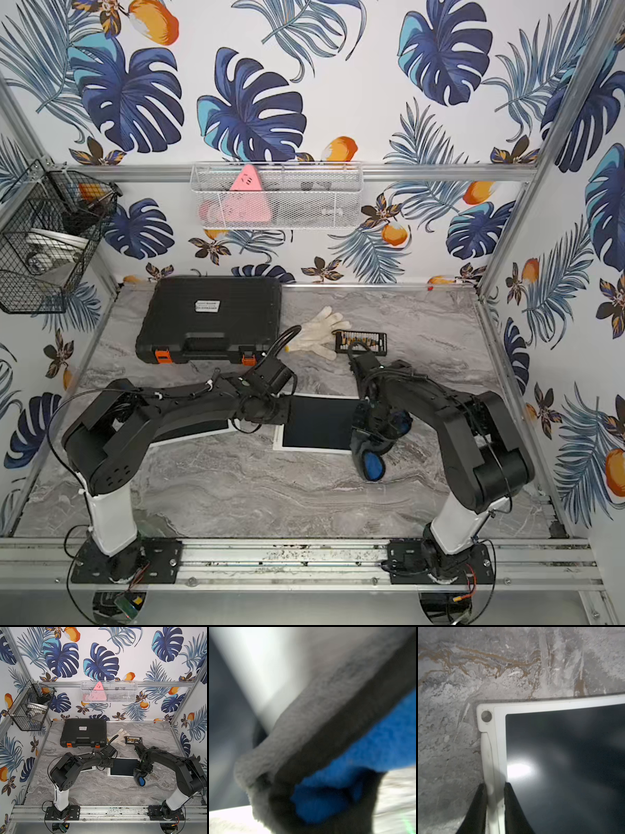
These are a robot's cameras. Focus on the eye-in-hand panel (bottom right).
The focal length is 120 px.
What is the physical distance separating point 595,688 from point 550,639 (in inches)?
2.13

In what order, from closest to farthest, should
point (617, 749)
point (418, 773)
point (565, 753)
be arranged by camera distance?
1. point (418, 773)
2. point (565, 753)
3. point (617, 749)

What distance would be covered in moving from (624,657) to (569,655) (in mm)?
54

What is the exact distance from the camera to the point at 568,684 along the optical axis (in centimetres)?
10.2

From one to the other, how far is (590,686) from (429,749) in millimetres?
132

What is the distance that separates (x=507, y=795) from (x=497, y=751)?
0.096 feet

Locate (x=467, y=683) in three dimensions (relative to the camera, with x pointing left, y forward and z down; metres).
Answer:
(0.035, 0.068, -0.028)

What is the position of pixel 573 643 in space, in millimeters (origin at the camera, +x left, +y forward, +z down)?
(-39, 98, -62)

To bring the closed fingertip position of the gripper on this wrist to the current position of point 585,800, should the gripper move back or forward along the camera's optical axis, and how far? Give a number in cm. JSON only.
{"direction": "forward", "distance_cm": 2.8}

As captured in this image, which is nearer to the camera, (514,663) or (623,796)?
(514,663)

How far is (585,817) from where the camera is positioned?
125 millimetres

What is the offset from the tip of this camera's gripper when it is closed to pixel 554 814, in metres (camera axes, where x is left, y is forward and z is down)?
(-0.048, 0.016, 0.020)

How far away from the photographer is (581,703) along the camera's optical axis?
0.106m

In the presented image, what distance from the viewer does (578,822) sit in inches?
4.81

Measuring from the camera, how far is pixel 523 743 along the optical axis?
9.1 cm

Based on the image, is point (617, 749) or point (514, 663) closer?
point (514, 663)

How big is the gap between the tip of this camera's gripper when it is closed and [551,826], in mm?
56

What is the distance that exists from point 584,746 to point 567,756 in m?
0.017

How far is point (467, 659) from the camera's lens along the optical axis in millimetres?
67

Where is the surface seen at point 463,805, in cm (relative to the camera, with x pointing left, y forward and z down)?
(4.3, 8.1, 5.2)

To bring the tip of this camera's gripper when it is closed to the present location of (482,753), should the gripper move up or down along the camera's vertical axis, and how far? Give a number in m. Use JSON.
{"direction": "up", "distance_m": 0.032}

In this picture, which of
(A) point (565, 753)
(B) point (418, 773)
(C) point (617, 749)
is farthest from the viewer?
(C) point (617, 749)

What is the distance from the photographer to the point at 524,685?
0.086 meters

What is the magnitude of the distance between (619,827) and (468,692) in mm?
189

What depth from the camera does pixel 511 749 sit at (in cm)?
8.7

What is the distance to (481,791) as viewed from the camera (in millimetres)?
80

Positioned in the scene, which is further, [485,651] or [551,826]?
[551,826]
